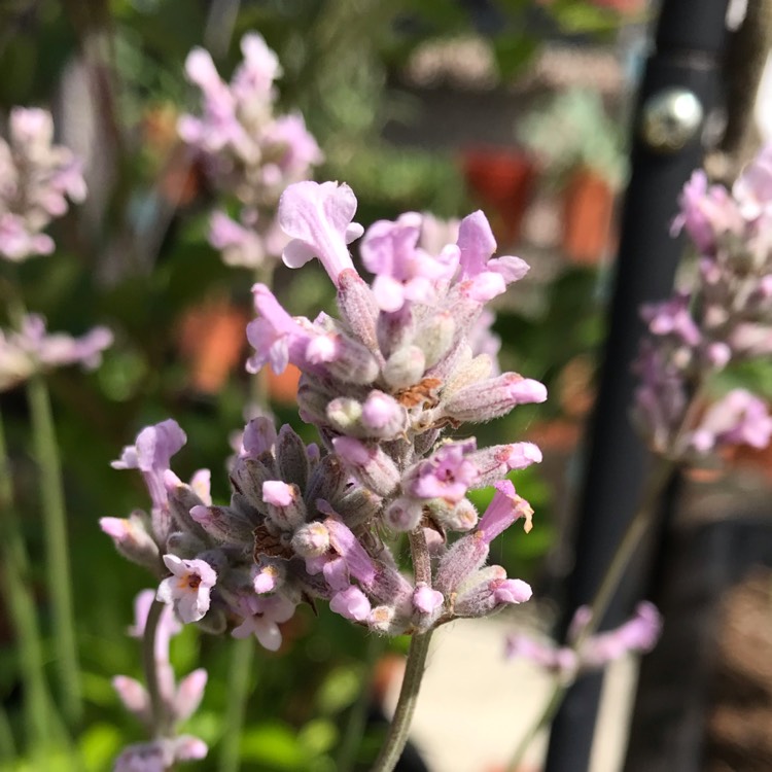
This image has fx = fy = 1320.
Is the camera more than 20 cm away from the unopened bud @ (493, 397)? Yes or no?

No.

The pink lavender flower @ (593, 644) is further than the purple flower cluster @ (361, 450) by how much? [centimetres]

The distance from the camera to the pink lavender flower @ (593, 644) exceeds that to the purple flower cluster @ (361, 450) by 7.5 cm.

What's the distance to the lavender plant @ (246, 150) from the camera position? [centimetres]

The image puts the lavender plant @ (246, 150) at a depth of 19.7 cm.

